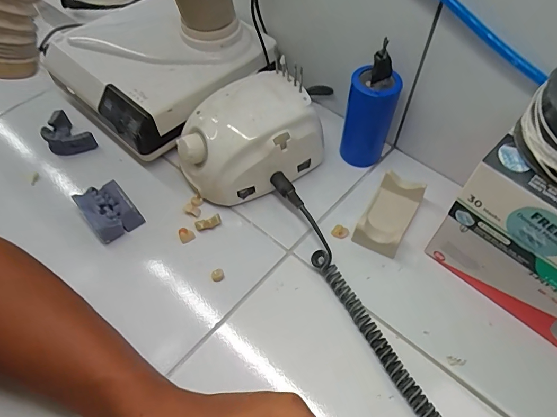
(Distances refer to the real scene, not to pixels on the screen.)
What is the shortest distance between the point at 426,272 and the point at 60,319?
315 mm

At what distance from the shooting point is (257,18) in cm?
44.0

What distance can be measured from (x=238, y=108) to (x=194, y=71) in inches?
3.12

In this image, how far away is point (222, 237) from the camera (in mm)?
404

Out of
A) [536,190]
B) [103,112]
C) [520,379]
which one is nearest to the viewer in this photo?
[536,190]

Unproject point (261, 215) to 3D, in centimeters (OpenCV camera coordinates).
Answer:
(-1.8, 0.8, 42.2)

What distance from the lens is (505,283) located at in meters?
0.31

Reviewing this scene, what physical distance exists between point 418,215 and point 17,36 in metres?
0.38

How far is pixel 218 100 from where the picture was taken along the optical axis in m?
0.39

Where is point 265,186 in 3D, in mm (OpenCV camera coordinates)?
(-13, -23, 398)

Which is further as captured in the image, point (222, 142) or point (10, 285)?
point (222, 142)

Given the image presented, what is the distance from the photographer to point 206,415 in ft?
0.78

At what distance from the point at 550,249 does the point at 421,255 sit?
13.7cm

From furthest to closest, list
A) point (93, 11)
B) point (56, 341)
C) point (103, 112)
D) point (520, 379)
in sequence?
point (93, 11), point (103, 112), point (520, 379), point (56, 341)

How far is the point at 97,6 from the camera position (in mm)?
490

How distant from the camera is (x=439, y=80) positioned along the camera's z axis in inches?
15.13

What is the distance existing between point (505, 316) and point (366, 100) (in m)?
0.25

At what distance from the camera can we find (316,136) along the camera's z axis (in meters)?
0.40

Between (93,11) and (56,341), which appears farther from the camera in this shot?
(93,11)

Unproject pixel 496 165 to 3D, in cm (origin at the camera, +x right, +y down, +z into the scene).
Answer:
(14.5, -2.8, 24.2)

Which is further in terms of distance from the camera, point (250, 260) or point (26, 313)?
point (250, 260)

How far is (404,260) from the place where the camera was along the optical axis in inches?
14.47

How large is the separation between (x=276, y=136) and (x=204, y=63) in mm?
132
